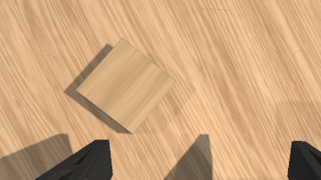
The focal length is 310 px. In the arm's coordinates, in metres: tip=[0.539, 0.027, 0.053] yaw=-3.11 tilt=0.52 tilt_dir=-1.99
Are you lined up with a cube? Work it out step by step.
Cube: pixel (126, 85)
Going straight down, the gripper lands at: (166, 146)
Offset right in the picture ≈ -0.030 m
Offset up in the picture ≈ 0.038 m
Picture right, in the arm's axes = (cos(yaw), sin(yaw)) = (cos(-3.11), sin(-3.11)) = (-1.000, -0.032)
Picture up, in the arm's axes = (-sin(yaw), cos(yaw)) = (0.032, -1.000)
Move = offset right · picture right + offset up · picture up = -0.030 · (-1.000, -0.032) + 0.038 · (0.032, -1.000) = (0.031, -0.037) m
Goal = tip + move = (0.539, 0.027) + (0.031, -0.037) = (0.570, -0.010) m
Distance to move = √(0.031² + (-0.037)²) = 0.048 m
Lined up (within 0.02 m)? 0.048 ≥ 0.02, so no
